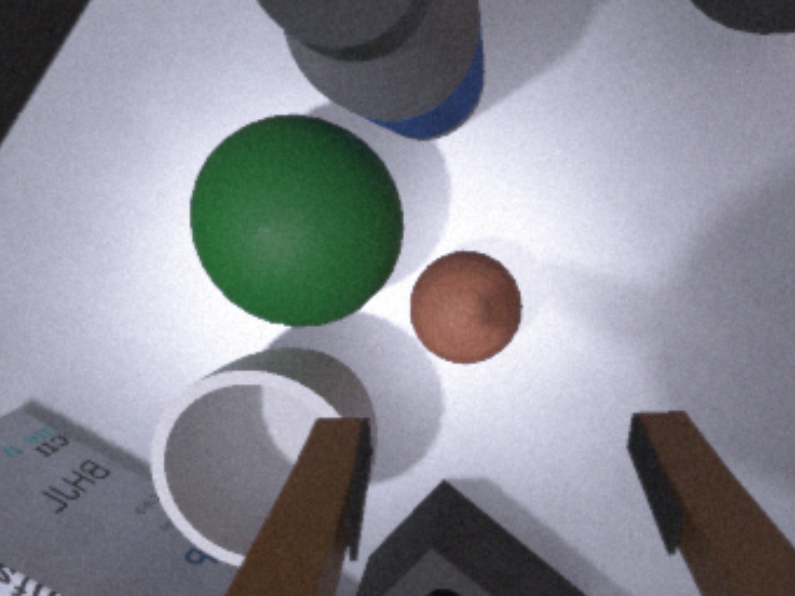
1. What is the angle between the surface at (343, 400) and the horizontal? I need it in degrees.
89
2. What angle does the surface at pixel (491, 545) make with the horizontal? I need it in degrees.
90
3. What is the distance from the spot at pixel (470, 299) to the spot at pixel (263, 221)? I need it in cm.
7
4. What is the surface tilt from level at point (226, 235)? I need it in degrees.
21
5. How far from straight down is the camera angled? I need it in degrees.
14
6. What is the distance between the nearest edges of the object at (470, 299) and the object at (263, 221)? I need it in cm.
1
